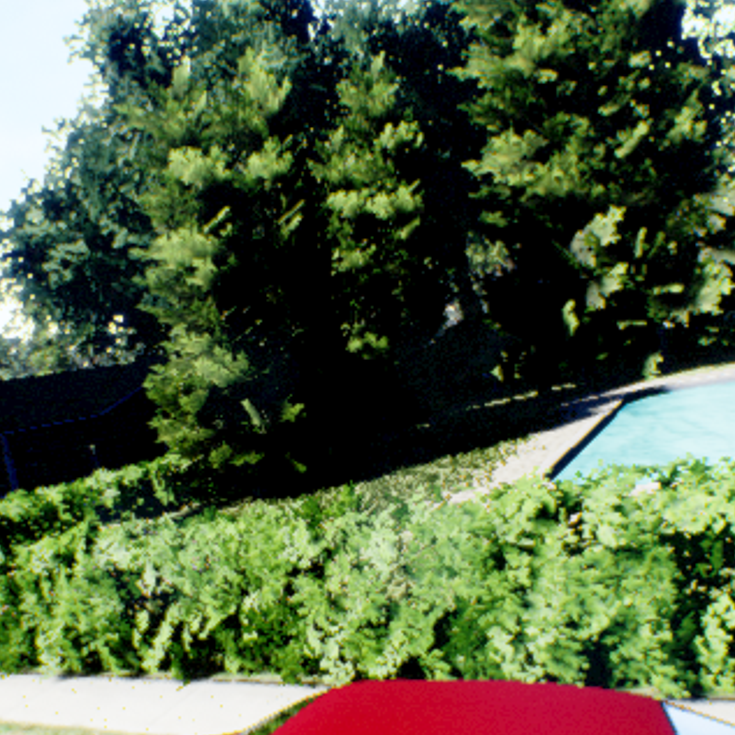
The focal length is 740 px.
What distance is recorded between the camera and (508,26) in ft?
124

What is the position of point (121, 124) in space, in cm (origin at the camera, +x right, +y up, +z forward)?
(-1407, 1355, 4294)

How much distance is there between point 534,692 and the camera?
310cm

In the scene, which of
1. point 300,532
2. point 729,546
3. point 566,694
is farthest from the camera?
point 300,532

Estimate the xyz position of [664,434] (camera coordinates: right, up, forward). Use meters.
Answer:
(12.20, -2.97, 31.56)

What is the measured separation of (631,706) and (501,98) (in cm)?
3830

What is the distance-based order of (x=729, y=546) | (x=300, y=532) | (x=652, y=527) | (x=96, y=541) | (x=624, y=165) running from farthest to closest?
(x=624, y=165), (x=96, y=541), (x=300, y=532), (x=729, y=546), (x=652, y=527)

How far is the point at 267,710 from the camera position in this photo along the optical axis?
6.84 m

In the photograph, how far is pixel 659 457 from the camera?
27908 mm

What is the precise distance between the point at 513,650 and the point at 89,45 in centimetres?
4759

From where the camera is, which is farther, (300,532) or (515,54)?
(515,54)

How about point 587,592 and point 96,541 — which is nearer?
point 587,592

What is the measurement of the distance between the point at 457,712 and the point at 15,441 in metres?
36.5

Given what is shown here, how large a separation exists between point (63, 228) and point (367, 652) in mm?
40046

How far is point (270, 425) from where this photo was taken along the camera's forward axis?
67.6 ft

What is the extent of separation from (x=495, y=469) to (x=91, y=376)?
2189cm

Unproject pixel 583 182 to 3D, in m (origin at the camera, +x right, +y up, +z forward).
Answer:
(9.81, 8.32, 36.24)

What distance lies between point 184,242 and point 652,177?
2411cm

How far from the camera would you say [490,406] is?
38.6m

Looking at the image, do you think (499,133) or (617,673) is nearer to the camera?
(617,673)

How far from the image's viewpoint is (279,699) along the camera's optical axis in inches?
278

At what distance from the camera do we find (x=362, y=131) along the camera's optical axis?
34.4 m

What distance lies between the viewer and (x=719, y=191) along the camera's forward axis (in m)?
35.2
